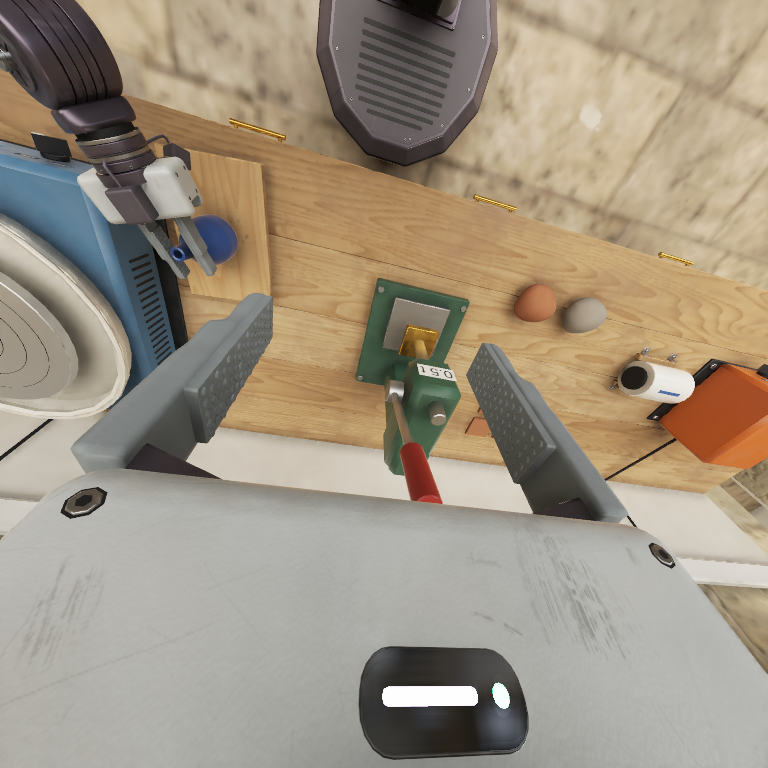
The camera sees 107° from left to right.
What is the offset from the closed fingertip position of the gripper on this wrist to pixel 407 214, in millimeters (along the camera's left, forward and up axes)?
(-46, 374, 289)

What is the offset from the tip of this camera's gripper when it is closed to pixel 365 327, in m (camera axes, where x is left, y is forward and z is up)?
(0.040, 0.508, 0.108)

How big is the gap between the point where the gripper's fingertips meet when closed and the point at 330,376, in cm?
60.4

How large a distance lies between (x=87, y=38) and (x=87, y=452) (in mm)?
439

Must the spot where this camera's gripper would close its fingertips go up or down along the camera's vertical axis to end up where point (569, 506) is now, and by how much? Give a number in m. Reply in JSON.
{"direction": "down", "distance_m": 0.056}

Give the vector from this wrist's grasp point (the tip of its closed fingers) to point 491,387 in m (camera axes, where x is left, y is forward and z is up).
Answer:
(-0.052, -0.015, -0.024)

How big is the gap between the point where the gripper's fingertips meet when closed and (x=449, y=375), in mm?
310

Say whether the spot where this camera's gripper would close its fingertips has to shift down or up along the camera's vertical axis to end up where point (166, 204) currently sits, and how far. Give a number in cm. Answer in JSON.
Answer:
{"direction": "up", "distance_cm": 19.7}

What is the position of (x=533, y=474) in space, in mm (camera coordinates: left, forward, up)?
(-53, 100, -32)

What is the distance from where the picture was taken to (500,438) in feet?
0.384

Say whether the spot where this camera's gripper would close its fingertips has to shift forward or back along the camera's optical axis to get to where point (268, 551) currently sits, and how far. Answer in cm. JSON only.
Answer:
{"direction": "back", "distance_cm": 10.7}

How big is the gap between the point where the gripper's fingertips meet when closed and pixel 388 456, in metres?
0.384

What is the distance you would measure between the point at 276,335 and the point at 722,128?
1.910 metres

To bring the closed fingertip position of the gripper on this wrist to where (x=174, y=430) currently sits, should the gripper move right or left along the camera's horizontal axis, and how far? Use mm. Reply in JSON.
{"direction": "left", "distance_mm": 52}

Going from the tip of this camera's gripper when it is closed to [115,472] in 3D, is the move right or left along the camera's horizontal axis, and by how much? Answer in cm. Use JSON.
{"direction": "left", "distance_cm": 3.8}

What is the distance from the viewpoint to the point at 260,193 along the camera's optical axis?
0.478m

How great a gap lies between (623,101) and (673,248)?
29.06 inches

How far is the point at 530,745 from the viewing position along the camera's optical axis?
3.0 cm

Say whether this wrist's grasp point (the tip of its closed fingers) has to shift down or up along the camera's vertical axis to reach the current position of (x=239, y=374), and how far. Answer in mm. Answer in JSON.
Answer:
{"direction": "down", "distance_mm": 19}

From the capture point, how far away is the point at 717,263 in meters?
1.451
